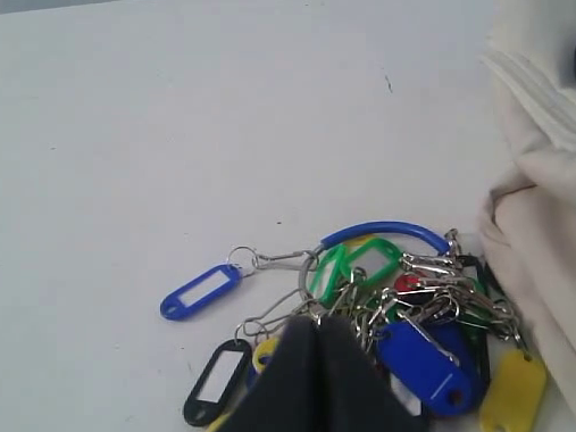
### In terms of depth, which comes first from the camera: the spot at (x=403, y=343) or the spot at (x=547, y=149)?
spot at (x=547, y=149)

### Of the two, the key tags at pixel (x=432, y=364) and the spot at (x=348, y=305), which one is farther back?
spot at (x=348, y=305)

### Depth-wise, which is further back, the spot at (x=528, y=309) or the spot at (x=342, y=171)?
spot at (x=342, y=171)

